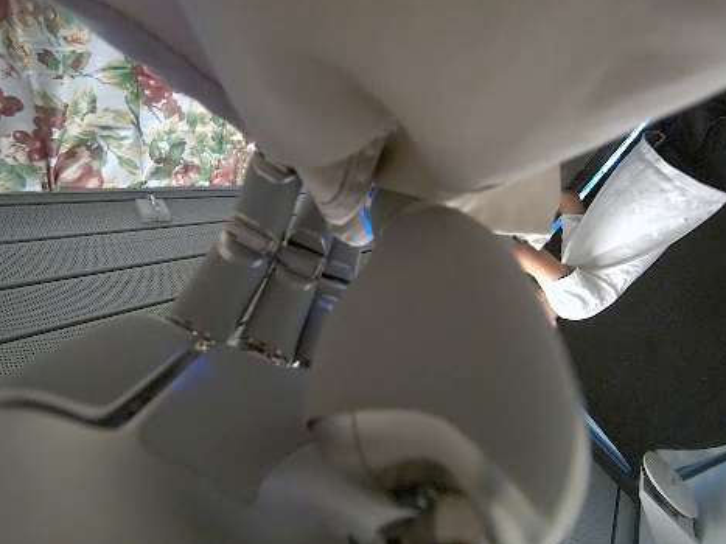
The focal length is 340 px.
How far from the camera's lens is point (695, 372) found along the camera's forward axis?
1516 millimetres

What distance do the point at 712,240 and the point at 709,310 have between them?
27.7 centimetres

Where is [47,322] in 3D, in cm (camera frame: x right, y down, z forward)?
(-98.6, 14.7, 108.3)

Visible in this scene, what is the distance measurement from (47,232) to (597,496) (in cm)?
260.4

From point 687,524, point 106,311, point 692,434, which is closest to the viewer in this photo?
point 106,311

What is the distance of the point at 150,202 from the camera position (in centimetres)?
162.9

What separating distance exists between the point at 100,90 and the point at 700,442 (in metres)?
2.364

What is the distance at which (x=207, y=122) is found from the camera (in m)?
0.653

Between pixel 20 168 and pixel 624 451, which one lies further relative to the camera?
pixel 624 451

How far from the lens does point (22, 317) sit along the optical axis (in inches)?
41.86

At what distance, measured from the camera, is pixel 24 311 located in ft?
3.538

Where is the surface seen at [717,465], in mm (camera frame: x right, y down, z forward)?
(1577, 797, 1511)

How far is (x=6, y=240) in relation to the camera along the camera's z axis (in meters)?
1.216

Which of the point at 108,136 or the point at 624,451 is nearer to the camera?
the point at 108,136

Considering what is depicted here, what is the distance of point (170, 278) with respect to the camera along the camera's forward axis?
1391 millimetres

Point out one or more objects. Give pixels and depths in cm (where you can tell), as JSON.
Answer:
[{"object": "person", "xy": [621, 226], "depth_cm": 120.1}, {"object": "jacket cloth", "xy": [496, 86]}]

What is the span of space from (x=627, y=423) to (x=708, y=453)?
0.968ft

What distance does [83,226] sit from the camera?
1.397 metres
